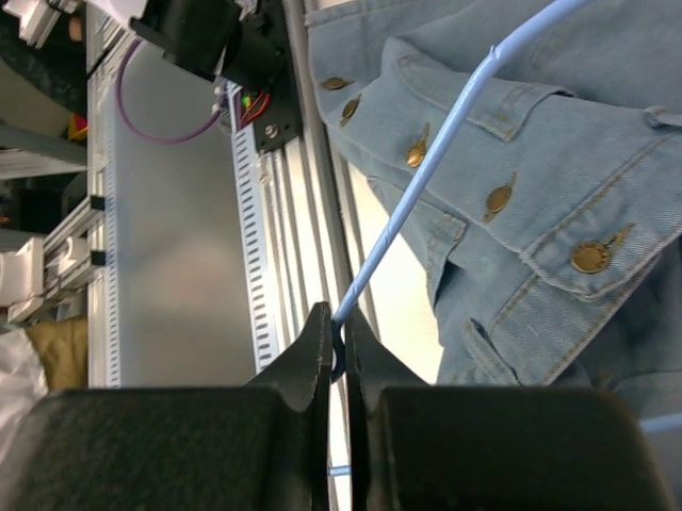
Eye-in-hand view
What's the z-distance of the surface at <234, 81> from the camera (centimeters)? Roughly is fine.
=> Roughly 46cm from the viewpoint.
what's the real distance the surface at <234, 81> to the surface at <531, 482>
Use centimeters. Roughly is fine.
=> Around 50cm.
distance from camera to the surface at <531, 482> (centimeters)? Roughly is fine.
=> About 3cm.
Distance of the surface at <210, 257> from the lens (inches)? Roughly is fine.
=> Maybe 21in.
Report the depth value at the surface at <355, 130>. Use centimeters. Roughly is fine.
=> The surface at <355, 130> sits about 32cm away.
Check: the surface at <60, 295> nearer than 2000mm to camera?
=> Yes
